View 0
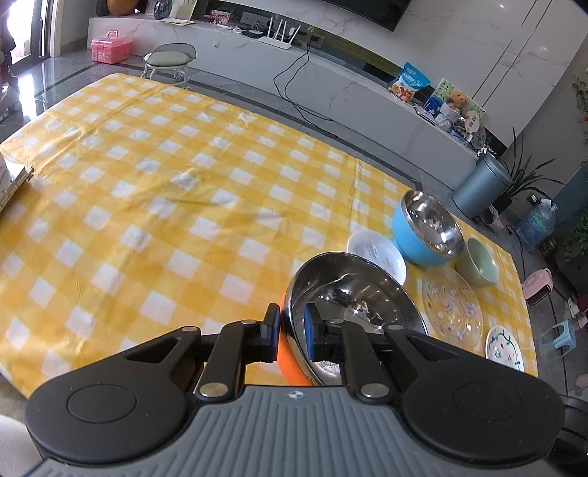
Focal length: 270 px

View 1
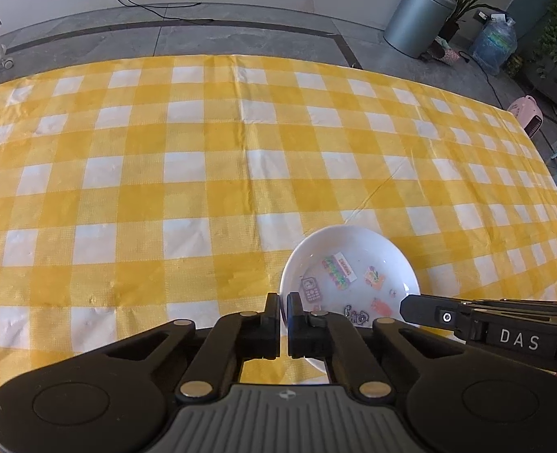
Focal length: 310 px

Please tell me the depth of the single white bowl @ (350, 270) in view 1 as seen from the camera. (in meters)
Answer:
0.19 m
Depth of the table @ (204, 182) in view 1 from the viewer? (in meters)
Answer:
0.21 m
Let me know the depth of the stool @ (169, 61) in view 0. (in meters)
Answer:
1.06 m
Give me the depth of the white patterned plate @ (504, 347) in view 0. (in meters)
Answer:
0.37 m
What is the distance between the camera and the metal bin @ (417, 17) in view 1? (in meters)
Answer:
1.09 m
